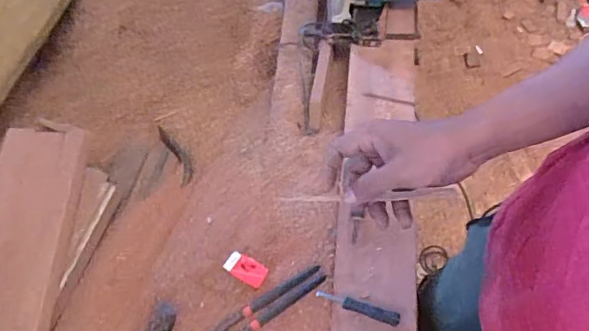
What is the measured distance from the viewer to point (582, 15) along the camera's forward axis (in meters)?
2.045

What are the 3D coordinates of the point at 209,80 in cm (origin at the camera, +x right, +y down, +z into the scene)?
(-21.5, -21.8, 123.7)

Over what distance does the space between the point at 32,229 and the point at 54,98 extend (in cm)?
46.6

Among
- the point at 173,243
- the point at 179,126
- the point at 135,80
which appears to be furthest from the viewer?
the point at 135,80

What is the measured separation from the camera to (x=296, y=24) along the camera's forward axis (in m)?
1.073

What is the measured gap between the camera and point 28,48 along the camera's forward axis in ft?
3.714

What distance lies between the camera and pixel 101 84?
1204 mm

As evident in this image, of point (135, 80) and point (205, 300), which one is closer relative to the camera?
point (205, 300)

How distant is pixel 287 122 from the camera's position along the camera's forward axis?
95.7 cm

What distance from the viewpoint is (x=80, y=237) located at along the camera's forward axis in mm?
825

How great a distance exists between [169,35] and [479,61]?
1.249 metres

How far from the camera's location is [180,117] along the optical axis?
1130 millimetres

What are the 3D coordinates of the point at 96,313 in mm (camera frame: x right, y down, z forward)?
(-314, 235, 784)

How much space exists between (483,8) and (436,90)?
21.41 inches

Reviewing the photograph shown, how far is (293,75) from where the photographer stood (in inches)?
40.42

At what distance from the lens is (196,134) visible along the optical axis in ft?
3.597

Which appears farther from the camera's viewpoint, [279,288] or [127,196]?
[127,196]

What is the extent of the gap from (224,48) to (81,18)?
1.252ft

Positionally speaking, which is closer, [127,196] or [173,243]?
[173,243]

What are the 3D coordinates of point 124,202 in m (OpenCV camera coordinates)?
(-0.326, 0.072, 0.942)

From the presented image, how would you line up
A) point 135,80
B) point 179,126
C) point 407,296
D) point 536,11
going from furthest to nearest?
point 536,11
point 135,80
point 179,126
point 407,296

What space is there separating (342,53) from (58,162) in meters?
0.574

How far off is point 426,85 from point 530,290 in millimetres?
1559
